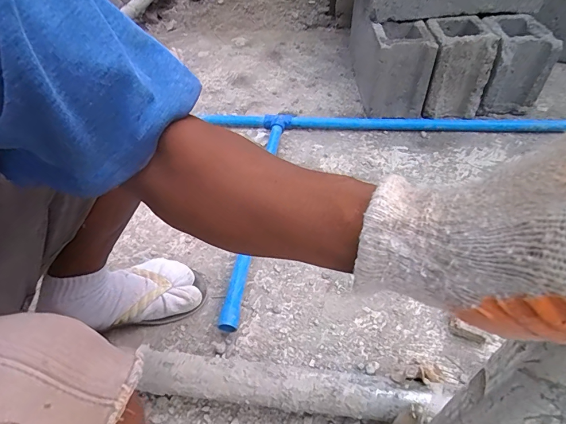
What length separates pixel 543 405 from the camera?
14.6 cm

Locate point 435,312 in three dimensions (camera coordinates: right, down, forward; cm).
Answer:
(23.4, 15.4, 55.5)

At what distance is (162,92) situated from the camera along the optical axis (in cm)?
24.1

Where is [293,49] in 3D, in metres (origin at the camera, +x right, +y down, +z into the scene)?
(0.036, -0.557, 1.206)

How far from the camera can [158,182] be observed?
24.6 cm

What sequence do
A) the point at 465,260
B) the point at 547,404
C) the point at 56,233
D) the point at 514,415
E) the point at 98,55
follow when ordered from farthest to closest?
the point at 56,233 → the point at 98,55 → the point at 514,415 → the point at 547,404 → the point at 465,260

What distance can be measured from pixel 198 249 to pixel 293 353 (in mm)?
259

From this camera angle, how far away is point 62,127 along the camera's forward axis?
0.201 meters

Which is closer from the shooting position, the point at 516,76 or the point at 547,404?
the point at 547,404

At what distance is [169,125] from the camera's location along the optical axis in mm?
241

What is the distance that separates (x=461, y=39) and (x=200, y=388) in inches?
32.58

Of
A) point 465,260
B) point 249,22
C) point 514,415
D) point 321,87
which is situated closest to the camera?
point 465,260

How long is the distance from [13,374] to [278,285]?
1.555 ft

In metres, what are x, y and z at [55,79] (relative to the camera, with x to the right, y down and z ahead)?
(-0.123, -0.072, 0.193)

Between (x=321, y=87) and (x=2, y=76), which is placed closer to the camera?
(x=2, y=76)

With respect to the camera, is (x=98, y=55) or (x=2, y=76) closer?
(x=2, y=76)

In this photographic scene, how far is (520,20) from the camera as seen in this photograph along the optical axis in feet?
2.740

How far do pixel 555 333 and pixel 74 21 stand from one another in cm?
25.1

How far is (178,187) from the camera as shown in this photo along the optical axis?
237 millimetres

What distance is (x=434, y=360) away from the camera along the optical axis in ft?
1.679

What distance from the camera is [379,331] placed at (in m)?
0.543

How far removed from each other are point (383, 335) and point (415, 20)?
2.356 ft

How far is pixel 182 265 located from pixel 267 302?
15.6cm
